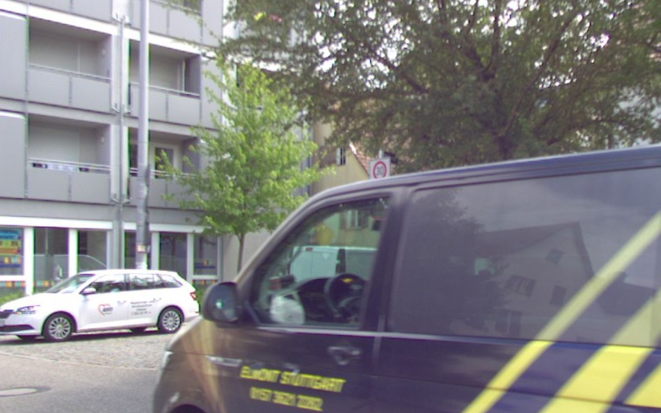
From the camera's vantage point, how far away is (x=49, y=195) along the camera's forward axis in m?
24.1

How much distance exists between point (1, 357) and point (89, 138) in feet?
44.8

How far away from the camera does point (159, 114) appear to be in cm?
2649

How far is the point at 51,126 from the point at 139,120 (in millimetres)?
4815

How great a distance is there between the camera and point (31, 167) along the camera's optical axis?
2527 cm

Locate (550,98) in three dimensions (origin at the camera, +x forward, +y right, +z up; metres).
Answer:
(9.42, 2.84, 1.35)

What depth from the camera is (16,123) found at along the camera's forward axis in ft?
77.9

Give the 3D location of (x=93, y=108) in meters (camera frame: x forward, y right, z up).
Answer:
(25.11, -7.40, 2.99)

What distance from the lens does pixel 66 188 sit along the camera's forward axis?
961 inches

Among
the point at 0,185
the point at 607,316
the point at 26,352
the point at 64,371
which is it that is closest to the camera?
the point at 607,316

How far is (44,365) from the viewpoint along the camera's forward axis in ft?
41.0

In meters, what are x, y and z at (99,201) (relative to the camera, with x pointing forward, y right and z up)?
(24.97, -7.26, 0.10)

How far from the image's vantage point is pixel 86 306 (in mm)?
16040

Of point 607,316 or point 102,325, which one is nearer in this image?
point 607,316

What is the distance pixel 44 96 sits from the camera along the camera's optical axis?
2424cm

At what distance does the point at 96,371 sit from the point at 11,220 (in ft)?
44.2

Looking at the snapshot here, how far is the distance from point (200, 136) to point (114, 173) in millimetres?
3141

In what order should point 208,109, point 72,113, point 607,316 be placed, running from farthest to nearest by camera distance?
point 208,109 > point 72,113 > point 607,316

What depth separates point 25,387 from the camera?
10206 mm

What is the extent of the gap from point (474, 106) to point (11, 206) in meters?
17.9

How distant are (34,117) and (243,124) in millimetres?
6195

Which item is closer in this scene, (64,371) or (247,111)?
(64,371)
